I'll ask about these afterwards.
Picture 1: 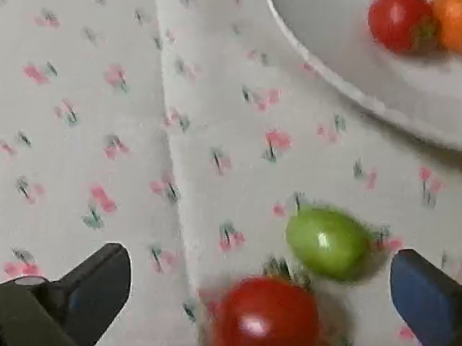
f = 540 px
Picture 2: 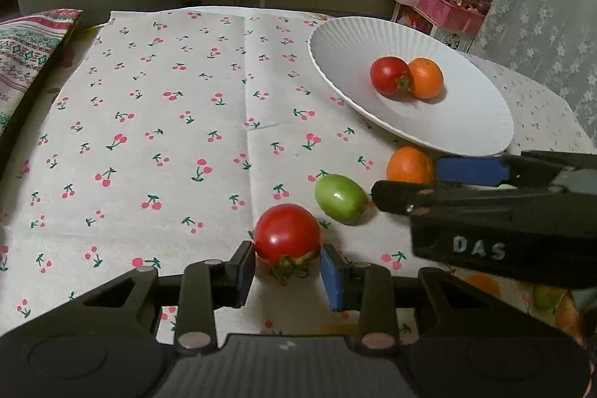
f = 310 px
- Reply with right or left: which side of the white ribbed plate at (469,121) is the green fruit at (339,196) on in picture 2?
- left
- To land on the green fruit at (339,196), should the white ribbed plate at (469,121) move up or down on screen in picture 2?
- down
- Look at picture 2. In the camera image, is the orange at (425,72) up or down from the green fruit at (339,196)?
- up
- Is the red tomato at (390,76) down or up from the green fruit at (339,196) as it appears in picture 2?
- up
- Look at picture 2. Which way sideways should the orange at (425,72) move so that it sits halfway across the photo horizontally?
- left
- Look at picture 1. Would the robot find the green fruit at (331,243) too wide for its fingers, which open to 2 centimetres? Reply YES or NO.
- YES
